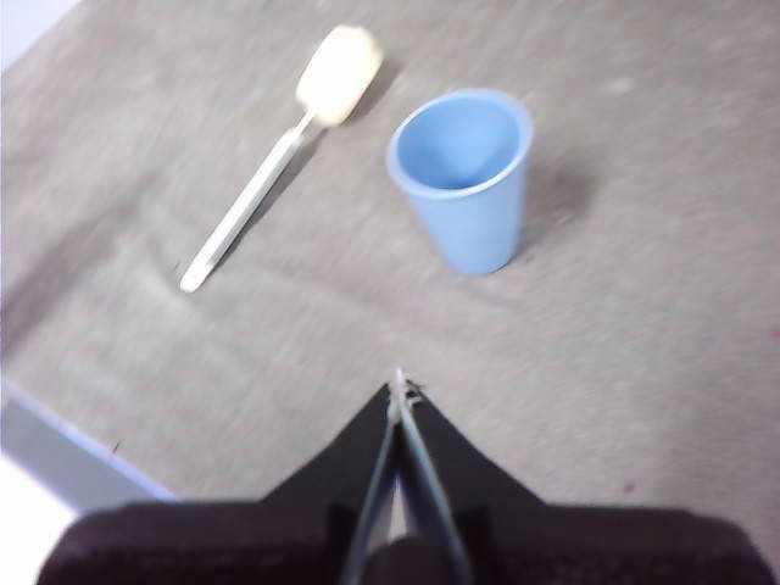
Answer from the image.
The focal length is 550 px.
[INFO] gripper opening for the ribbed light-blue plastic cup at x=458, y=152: 8.1 centimetres
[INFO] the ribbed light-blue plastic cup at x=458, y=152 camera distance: 36.8 centimetres
